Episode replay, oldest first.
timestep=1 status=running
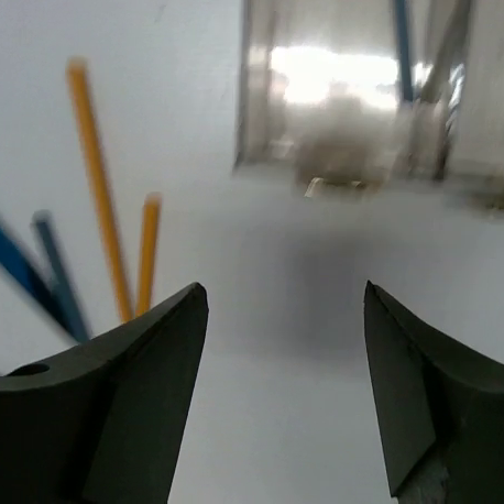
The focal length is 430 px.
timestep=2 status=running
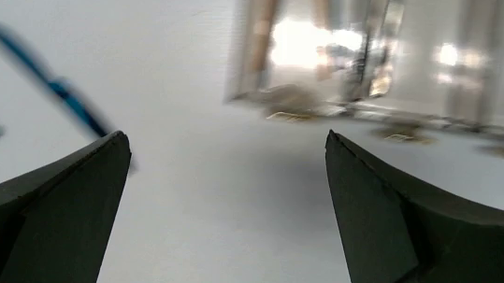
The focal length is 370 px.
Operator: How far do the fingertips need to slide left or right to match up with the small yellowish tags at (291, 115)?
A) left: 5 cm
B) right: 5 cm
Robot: B
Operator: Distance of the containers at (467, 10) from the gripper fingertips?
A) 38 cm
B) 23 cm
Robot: B
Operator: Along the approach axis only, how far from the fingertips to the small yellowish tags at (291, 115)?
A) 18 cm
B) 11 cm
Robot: B
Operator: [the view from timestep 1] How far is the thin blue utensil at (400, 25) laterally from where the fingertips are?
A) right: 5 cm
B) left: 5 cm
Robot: A
